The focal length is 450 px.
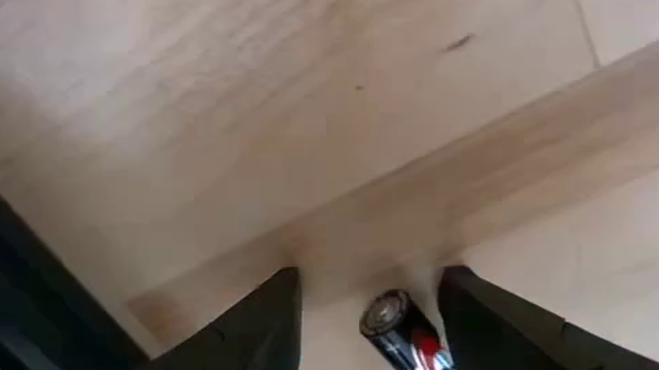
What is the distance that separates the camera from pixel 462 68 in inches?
2.99

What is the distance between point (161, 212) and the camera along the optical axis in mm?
92

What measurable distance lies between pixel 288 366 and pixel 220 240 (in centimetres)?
3.0

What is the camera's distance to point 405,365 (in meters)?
0.093

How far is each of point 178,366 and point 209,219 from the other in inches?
1.47

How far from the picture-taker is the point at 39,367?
9.2 centimetres

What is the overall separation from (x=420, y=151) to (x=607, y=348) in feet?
0.141

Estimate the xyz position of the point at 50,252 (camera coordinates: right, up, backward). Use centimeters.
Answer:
(-6.2, -1.5, -9.7)

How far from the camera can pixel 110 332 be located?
10.1cm

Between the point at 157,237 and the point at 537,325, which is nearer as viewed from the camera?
the point at 537,325

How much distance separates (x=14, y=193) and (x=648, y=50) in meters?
0.121

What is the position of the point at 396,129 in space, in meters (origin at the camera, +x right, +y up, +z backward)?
(0.012, 0.010, -0.081)

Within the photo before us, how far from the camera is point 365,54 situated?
0.250ft

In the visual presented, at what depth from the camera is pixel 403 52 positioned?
76 millimetres

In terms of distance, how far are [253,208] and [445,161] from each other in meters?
0.038

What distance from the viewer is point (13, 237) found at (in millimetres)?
93

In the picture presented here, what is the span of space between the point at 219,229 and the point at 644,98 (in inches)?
3.21

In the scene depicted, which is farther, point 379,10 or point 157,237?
point 157,237

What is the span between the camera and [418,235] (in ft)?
0.294

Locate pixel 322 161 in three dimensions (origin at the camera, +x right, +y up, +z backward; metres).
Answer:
(-0.001, 0.004, -0.085)
